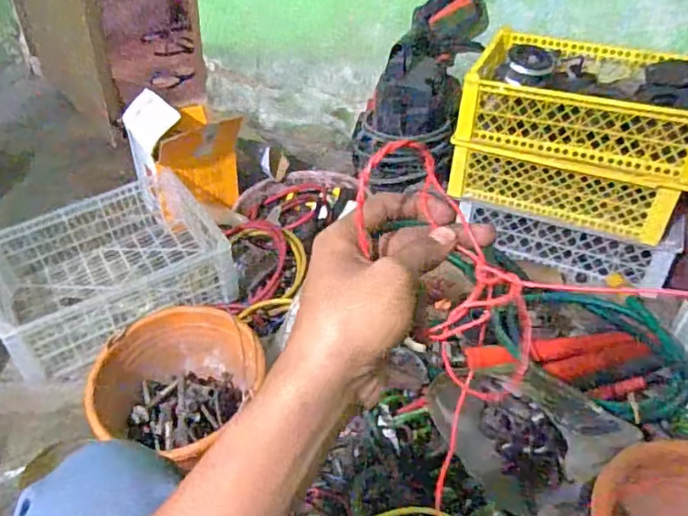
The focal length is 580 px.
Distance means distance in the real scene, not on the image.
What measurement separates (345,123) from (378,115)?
1.159 ft

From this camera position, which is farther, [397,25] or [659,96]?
[397,25]

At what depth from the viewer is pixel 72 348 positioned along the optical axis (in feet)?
3.250

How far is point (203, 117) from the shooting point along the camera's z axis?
1325 mm

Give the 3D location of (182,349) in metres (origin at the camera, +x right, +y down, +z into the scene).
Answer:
(-0.265, 0.150, 0.933)

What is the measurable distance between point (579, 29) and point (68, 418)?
126.6cm

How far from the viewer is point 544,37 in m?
1.246

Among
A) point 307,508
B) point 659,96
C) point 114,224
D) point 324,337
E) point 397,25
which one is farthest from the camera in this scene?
point 397,25

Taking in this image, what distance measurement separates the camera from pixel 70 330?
3.222ft

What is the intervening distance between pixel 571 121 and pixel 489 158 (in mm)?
163

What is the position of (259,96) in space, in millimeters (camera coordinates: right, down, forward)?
(-242, -462, 1622)

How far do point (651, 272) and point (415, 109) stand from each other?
0.560 meters

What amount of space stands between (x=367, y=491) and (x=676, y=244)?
2.338 feet

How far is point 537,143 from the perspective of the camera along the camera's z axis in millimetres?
1089

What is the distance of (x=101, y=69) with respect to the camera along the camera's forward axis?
1.714 m

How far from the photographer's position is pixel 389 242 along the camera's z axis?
0.348 metres

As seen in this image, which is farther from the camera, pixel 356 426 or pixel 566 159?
pixel 566 159

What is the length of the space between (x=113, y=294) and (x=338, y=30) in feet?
2.931

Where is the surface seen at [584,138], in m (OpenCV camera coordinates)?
(0.423, -0.212, 1.048)

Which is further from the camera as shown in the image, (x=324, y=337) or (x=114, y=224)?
(x=114, y=224)

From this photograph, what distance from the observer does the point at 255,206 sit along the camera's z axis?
134.9 centimetres

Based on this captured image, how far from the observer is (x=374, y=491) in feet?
2.620

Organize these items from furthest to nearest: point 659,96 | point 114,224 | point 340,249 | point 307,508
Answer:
1. point 114,224
2. point 659,96
3. point 307,508
4. point 340,249
